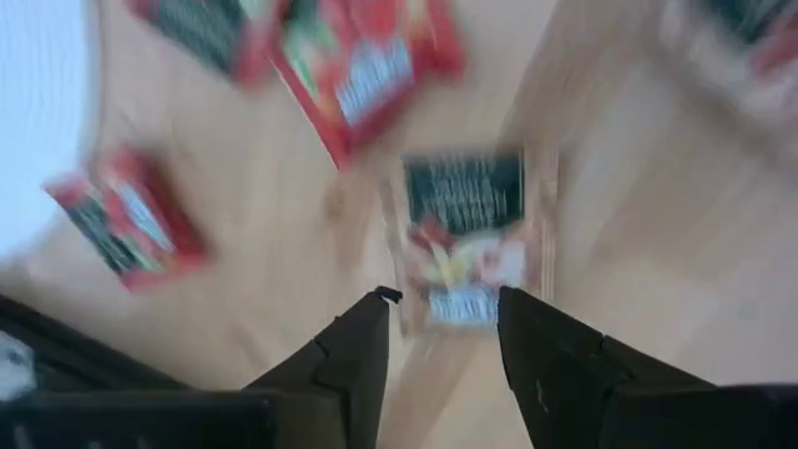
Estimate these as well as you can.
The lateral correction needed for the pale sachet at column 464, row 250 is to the right.
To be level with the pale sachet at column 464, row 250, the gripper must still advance 52 mm.
